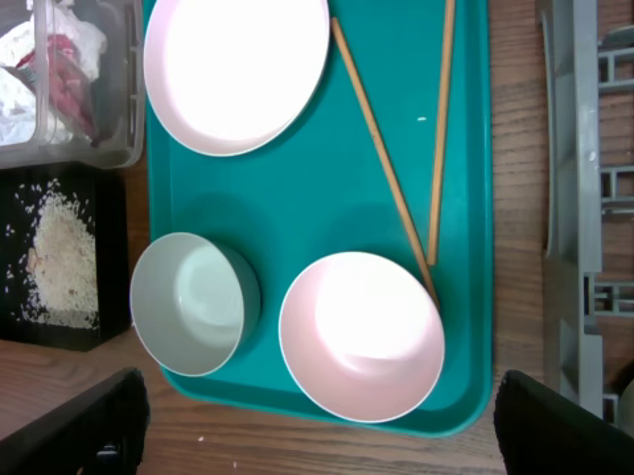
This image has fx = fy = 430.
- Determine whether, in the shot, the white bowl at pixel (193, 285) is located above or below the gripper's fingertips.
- above
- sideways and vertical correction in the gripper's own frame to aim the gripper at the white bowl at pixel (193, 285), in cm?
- left 12.1 cm / down 14.0 cm
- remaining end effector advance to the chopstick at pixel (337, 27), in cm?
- about 30.2 cm
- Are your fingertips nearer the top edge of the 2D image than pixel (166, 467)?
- yes
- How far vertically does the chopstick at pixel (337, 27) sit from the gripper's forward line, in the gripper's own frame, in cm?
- up 8.1 cm
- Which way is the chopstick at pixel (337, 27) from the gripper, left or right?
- right
